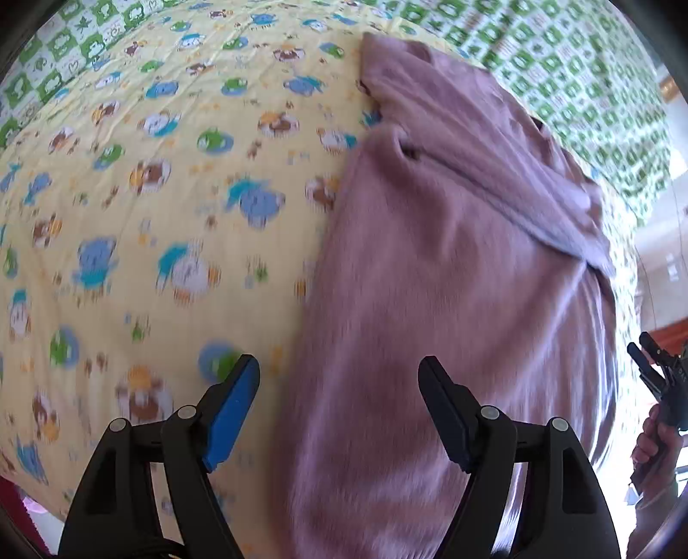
### What's the distance from my viewpoint to point (290, 87) in cm? A rough figure will do.
19

### What's the distance from my viewpoint to point (303, 126) in cm? A rough figure will do.
18

### What's the distance from my viewpoint to point (311, 347) in cm? A rough figure will do.
13

### What's the distance from my viewpoint to point (152, 225) in cm? A rough figure will do.
13

### What's the distance from my viewpoint to point (426, 473) in cm? A rough figure will do.
12

### What's the distance from my viewpoint to point (201, 122) in cm? A rough figure will do.
15

### Tell me the distance from the viewpoint to point (333, 207). Give it in cm. A rough figure will do.
16

### How far is point (333, 207) located from point (426, 473) in cm? A rough figure will do.
17

